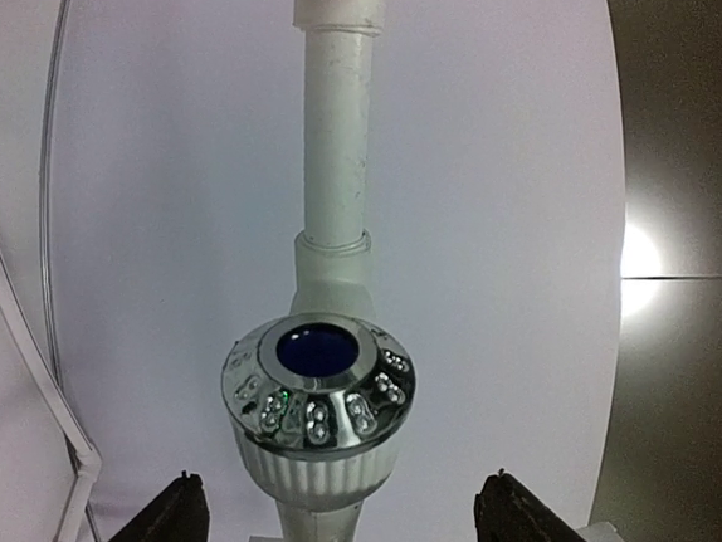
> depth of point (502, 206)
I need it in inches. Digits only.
24.9
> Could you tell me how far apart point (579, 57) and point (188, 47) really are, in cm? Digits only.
64.1
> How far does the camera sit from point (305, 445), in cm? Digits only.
6.8
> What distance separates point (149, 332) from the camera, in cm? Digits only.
57.0
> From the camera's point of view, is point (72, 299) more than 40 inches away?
nope
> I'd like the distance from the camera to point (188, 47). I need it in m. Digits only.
0.546
